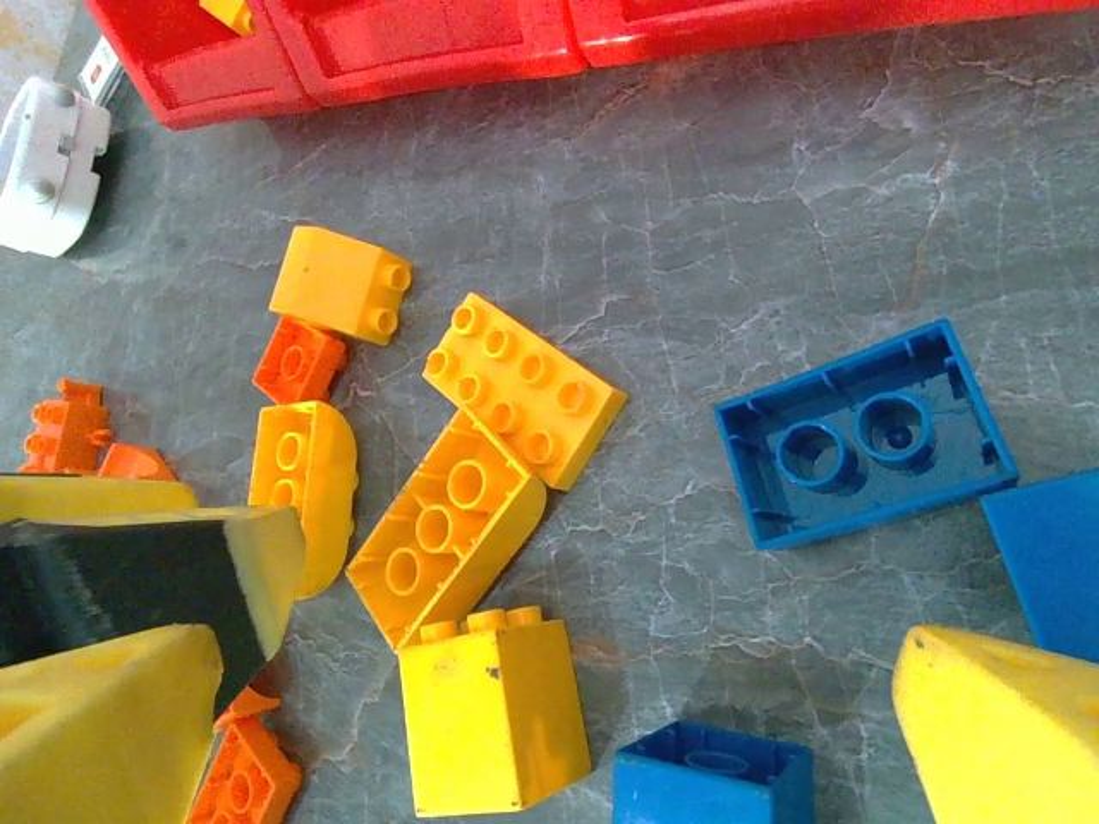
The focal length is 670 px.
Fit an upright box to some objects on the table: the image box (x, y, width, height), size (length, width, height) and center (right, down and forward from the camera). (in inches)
blue toy block: [714, 319, 304, 230]; [1.9, 1.3, 0.9]; [2.5, 0.3, 5.4] in

